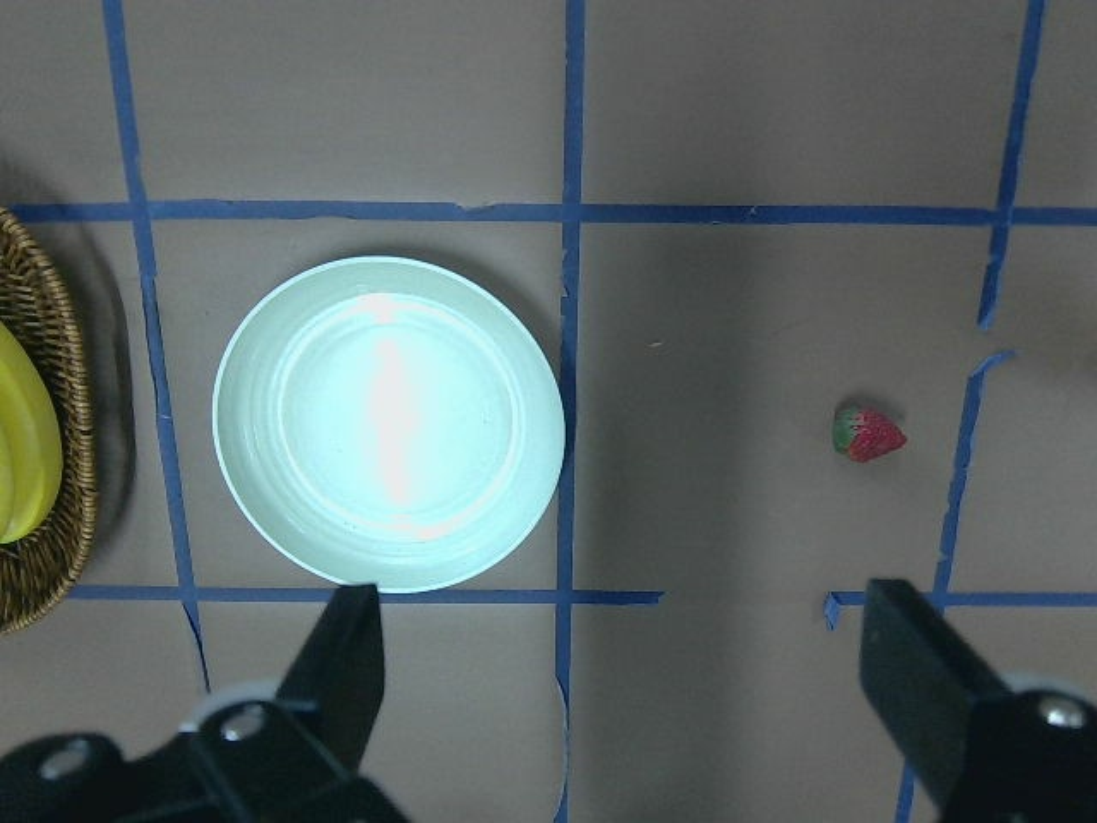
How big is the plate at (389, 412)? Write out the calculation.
Physical size ≈ 19.6 cm
Edge pixels: (213, 424), (563, 424)
Size in pixels = 563 - 213 = 350 px
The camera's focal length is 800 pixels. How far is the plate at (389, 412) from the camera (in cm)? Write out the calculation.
Distance = focal length · physical size / size in pixels = 800 · 19.6 / 350 = 44.8 cm
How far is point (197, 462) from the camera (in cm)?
48.1
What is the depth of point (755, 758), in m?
0.544
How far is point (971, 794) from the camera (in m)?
0.081
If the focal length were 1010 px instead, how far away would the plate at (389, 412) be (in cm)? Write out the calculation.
Distance = focal length · physical size / size in pixels = 1010 · 19.6 / 350 = 56.6 cm
